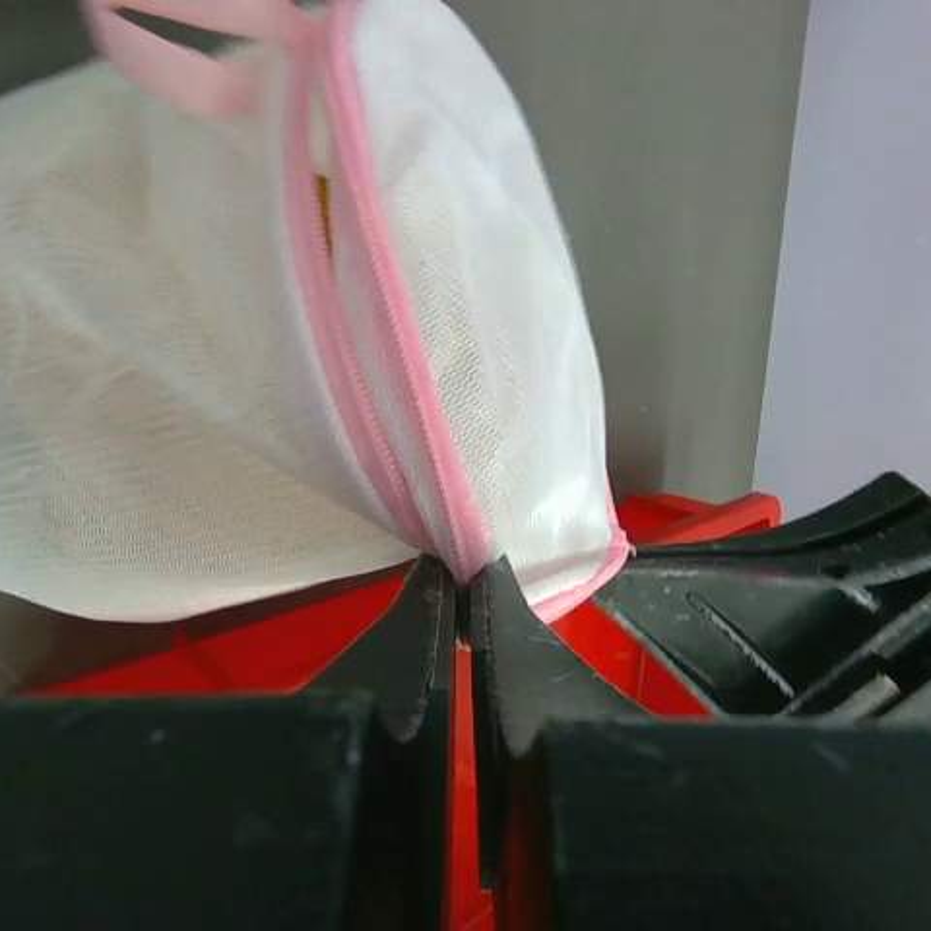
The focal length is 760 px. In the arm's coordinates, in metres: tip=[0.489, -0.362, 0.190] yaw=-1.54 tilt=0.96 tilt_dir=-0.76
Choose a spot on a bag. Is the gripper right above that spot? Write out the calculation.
Bag: pixel (72, 417)
Where the gripper would land: (134, 442)
Error right in the picture ≈ -0.043 m
Error up in the picture ≈ 0.025 m
Picture right, in the arm's axes = (cos(yaw), sin(yaw)) = (cos(-1.54), sin(-1.54)) = (0.031, -1.000)
Picture up, in the arm's axes = (-sin(yaw), cos(yaw)) = (1.000, 0.031)
Move = error right * picture right + error up * picture up = -0.043 * (0.031, -1.000) + 0.025 * (1.000, 0.031) = (0.024, 0.044) m
Goal = tip + move = (0.489, -0.362) + (0.024, 0.044) = (0.513, -0.318) m
Distance to move = sqrt(0.024^2 + 0.044^2) = 0.050 m
Lined up (within 0.02 m)? 0.050 >= 0.02, so no
